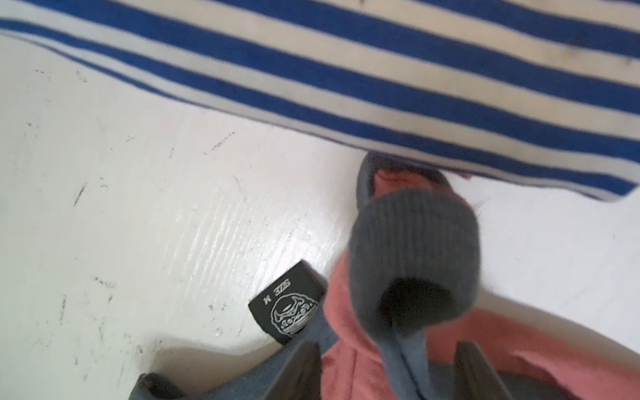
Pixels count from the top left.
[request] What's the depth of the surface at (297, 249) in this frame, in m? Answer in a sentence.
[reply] The depth of the surface at (297, 249) is 0.178m.
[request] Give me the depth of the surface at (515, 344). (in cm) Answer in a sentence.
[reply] The range from the camera to the surface at (515, 344) is 15.1cm.
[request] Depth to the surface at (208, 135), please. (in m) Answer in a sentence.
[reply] The surface at (208, 135) has a depth from the camera of 0.171m.
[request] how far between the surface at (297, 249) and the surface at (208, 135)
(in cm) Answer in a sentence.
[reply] The distance of the surface at (297, 249) from the surface at (208, 135) is about 6.5cm.
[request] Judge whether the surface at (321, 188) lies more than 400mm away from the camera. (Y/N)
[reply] N.
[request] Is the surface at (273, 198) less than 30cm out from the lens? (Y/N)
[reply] Y.
